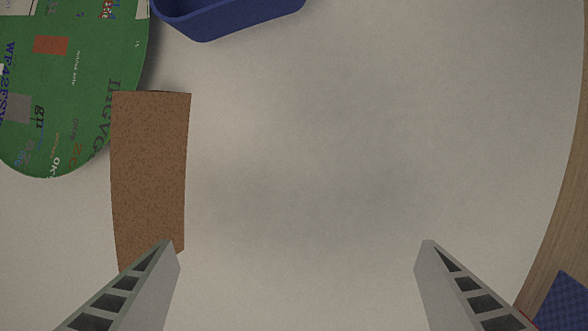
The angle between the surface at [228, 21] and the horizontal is 90°.
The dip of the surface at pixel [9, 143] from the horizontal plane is 33°.
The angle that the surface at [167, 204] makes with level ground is 67°.
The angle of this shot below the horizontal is 75°.
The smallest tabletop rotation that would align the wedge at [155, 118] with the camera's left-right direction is 82°.
